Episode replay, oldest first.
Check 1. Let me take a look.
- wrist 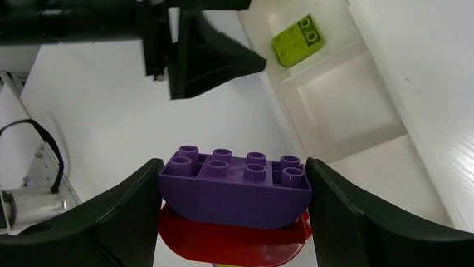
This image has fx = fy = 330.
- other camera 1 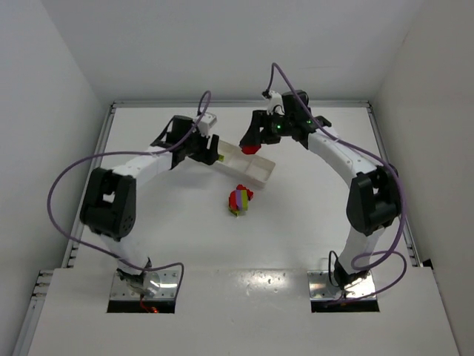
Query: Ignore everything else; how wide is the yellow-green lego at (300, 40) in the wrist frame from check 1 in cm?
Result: 5 cm
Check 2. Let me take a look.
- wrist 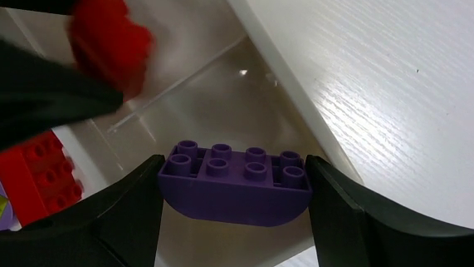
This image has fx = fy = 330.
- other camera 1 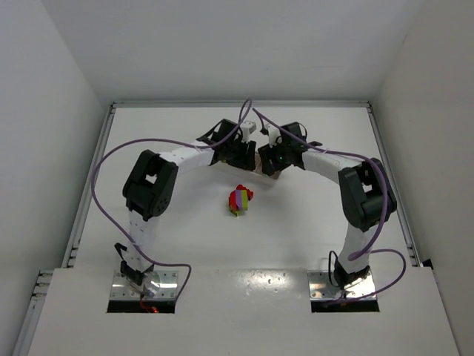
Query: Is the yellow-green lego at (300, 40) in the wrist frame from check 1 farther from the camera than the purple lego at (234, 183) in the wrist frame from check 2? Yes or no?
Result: Yes
